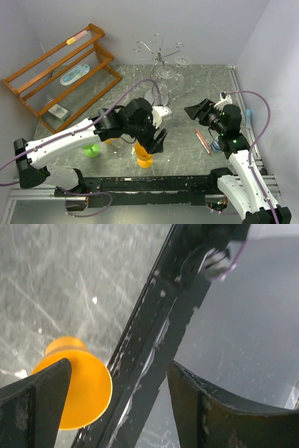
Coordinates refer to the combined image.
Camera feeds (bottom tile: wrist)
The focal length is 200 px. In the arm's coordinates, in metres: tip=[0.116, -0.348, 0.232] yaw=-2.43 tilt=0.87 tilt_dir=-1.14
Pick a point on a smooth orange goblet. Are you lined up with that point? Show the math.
Smooth orange goblet: pixel (81, 387)
Going straight down, the gripper lands at: (85, 339)
Error right in the picture ≈ -0.021 m
Error up in the picture ≈ -0.039 m
Picture right, in the arm's axes = (cos(yaw), sin(yaw)) = (cos(-2.43), sin(-2.43)) = (-0.757, -0.653)
Picture up, in the arm's axes = (-sin(yaw), cos(yaw)) = (0.653, -0.757)
Move = error right × picture right + error up × picture up = -0.021 × (-0.757, -0.653) + (-0.039) × (0.653, -0.757) = (-0.010, 0.043) m
Target = tip + move = (0.116, -0.348) + (-0.010, 0.043) = (0.106, -0.305) m
Length of the move = √((-0.010)² + 0.043²) = 0.044 m
Lined up (within 0.02 m)? 0.044 ≥ 0.02, so no
